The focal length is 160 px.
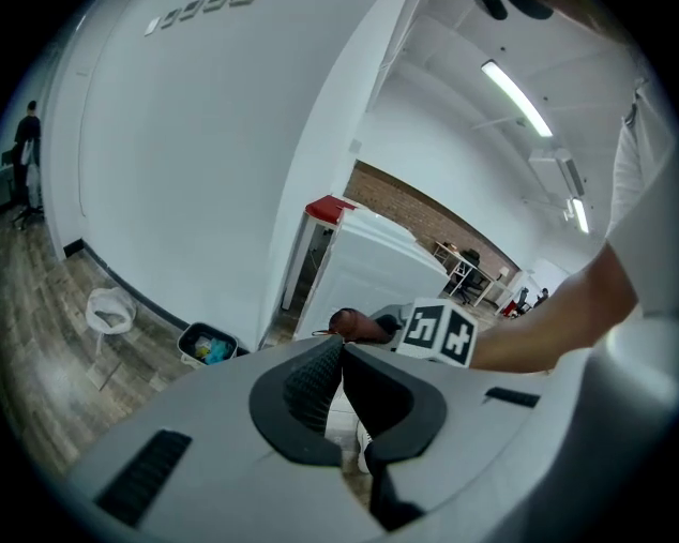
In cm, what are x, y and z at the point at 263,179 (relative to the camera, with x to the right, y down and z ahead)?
(-19.0, -23.0, 35.1)

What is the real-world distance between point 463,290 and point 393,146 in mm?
3143

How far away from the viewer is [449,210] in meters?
2.586

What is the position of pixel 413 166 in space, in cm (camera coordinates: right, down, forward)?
(121.8, -171.6, 222.4)

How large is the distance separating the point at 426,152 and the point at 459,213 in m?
1.287

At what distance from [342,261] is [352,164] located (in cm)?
255.4

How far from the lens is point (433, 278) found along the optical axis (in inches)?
13.00

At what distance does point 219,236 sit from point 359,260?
0.430m

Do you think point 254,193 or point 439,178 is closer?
point 254,193

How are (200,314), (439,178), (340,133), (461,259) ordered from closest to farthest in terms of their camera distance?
(200,314) < (340,133) < (439,178) < (461,259)

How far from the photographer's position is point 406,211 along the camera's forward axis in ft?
8.847

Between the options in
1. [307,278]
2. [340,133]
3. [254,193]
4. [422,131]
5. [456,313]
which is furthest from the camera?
[422,131]

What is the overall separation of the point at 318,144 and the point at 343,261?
1.468 feet

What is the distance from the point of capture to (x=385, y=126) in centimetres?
193.3

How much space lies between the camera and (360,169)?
94.29 inches

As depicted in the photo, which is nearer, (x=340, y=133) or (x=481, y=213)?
(x=340, y=133)

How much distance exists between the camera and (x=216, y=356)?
1.747 ft

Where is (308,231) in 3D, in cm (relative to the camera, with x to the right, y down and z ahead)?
(-16.4, -21.3, 84.5)

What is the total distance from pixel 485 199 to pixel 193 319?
4.244m

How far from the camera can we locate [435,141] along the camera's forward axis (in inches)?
77.64

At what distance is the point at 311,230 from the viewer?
0.843 m

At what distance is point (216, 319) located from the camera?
1.997 ft

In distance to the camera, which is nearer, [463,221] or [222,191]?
[222,191]
